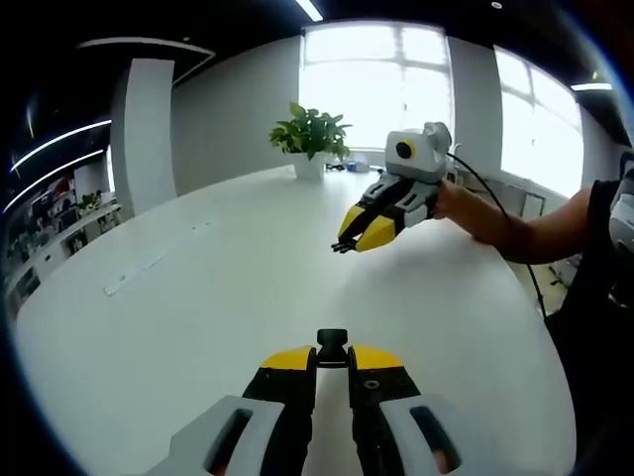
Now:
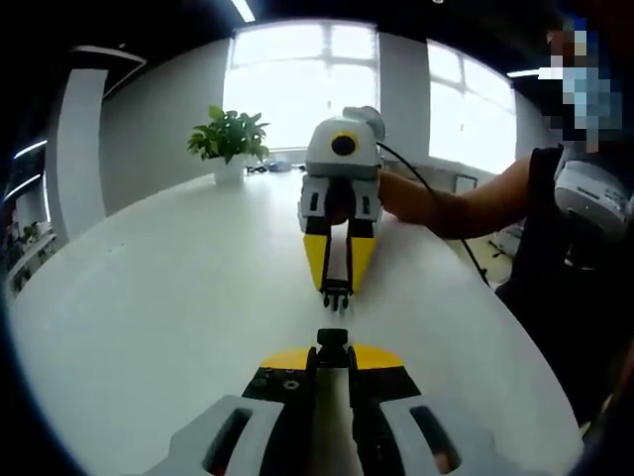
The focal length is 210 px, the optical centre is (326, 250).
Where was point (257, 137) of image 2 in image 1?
[338, 137]
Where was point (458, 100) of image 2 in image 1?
[528, 113]
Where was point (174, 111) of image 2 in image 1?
[249, 103]
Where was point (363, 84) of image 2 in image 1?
[436, 90]
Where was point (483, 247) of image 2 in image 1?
[544, 273]
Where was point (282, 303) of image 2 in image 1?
[367, 295]
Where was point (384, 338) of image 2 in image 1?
[444, 335]
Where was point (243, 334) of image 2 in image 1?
[333, 315]
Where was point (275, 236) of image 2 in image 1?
hidden
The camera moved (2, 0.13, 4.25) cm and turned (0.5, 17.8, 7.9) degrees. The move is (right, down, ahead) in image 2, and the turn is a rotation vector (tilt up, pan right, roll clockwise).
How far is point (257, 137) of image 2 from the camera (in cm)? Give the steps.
In image 1: (338, 137)
Lens distortion: too large to triangulate
Depth ≈ 75.2 cm
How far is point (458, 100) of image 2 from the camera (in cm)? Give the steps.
In image 1: (528, 113)
Lens distortion: too large to triangulate
Depth ≈ 171.3 cm
